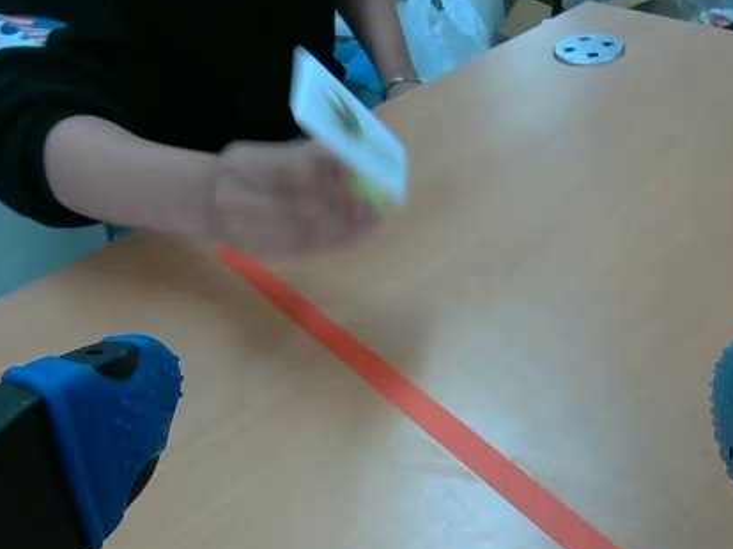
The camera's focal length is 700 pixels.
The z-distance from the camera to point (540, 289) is 0.487 meters.
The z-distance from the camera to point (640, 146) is 0.613 meters.
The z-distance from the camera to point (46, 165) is 0.540 meters.
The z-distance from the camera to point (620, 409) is 0.395 meters.
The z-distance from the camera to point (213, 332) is 0.511 meters.
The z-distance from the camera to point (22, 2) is 0.629 meters.
